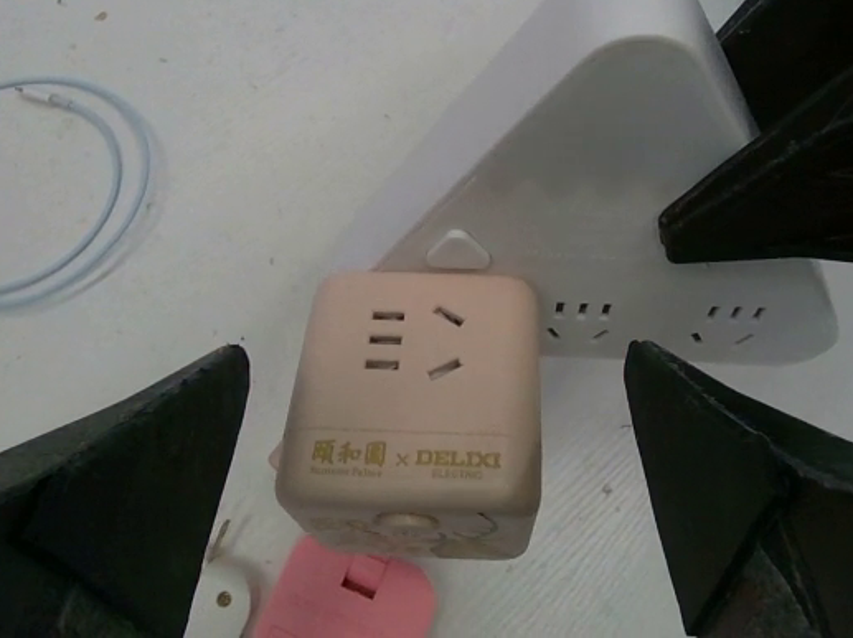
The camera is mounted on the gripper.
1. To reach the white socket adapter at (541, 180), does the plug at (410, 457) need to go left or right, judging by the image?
Right
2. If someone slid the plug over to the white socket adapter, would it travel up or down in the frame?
Up
